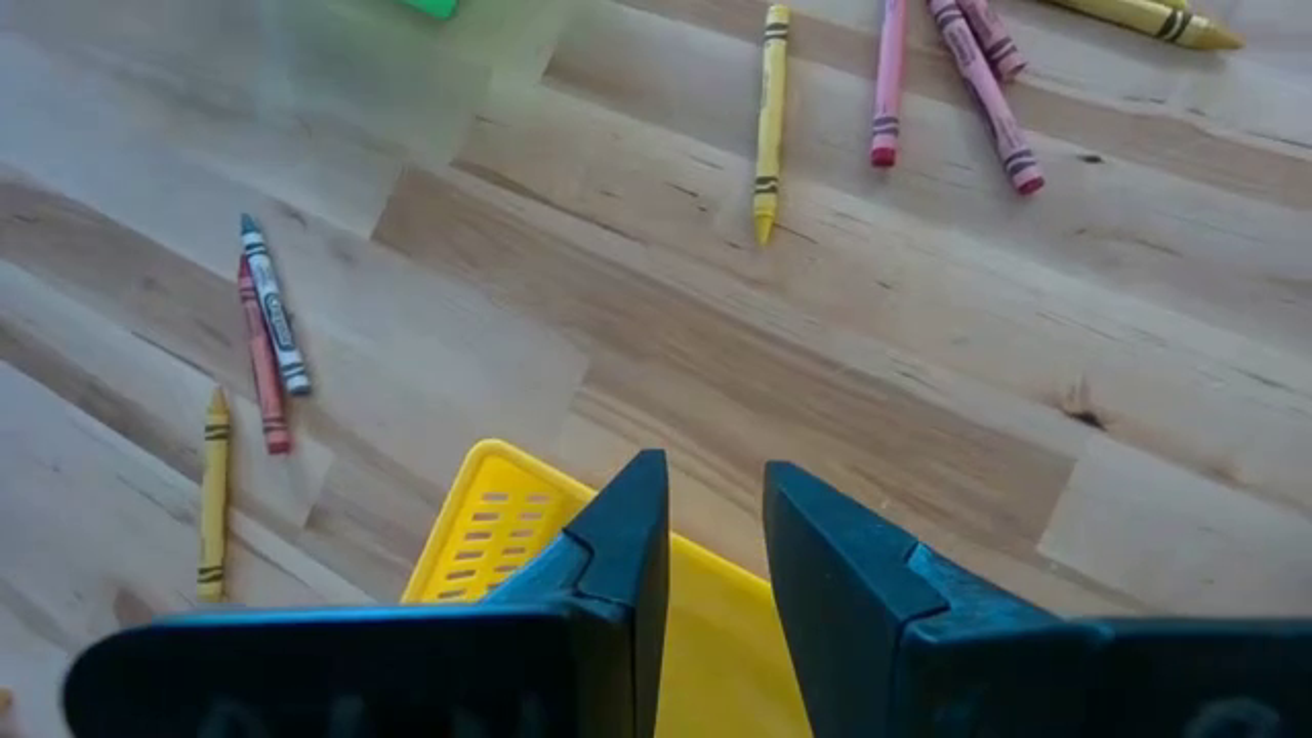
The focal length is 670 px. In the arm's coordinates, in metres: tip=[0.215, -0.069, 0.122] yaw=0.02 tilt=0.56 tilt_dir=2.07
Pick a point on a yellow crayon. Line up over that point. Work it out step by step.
Yellow crayon: at (767, 154)
Spot straight below the gripper: (801, 469)
Error right in the image ≈ -0.010 m
Error up in the image ≈ 0.116 m
Image right, in the arm's axes = (cos(yaw), sin(yaw)) = (cos(0.02), sin(0.02)) = (1.000, 0.020)
Image up, in the arm's axes = (-sin(yaw), cos(yaw)) = (-0.020, 1.000)
Move = error right × image right + error up × image up = -0.010 × (1.000, 0.020) + 0.116 × (-0.020, 1.000) = (-0.012, 0.116) m
Goal = tip + move = (0.215, -0.069) + (-0.012, 0.116) = (0.203, 0.047) m
Distance to move = √((-0.012)² + 0.116²) = 0.117 m
Lined up already (within 0.02 m)? 0.117 ≥ 0.02, so no
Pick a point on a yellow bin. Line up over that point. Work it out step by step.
Yellow bin: at (730, 695)
Spot straight below the gripper: (801, 469)
Error right in the image ≈ -0.026 m
Error up in the image ≈ -0.080 m
Image right, in the arm's axes = (cos(yaw), sin(yaw)) = (cos(0.02), sin(0.02)) = (1.000, 0.020)
Image up, in the arm's axes = (-sin(yaw), cos(yaw)) = (-0.020, 1.000)
Move = error right × image right + error up × image up = -0.026 × (1.000, 0.020) + (-0.080) × (-0.020, 1.000) = (-0.024, -0.081) m
Goal = tip + move = (0.215, -0.069) + (-0.024, -0.081) = (0.191, -0.150) m
Distance to move = √((-0.024)² + (-0.081)²) = 0.084 m
Lined up already (within 0.02 m)? 0.084 ≥ 0.02, so no
